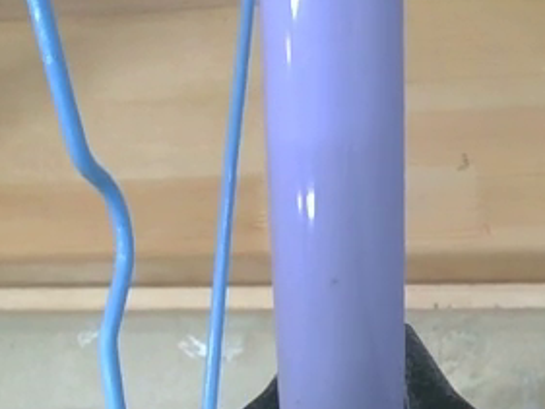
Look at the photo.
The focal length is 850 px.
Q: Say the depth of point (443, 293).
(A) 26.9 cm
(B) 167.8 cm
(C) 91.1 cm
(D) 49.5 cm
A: (D) 49.5 cm
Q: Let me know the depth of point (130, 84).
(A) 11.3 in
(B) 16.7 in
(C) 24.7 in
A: (C) 24.7 in
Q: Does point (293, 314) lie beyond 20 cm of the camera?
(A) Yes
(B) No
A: (B) No
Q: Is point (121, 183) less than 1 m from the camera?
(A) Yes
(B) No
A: (A) Yes
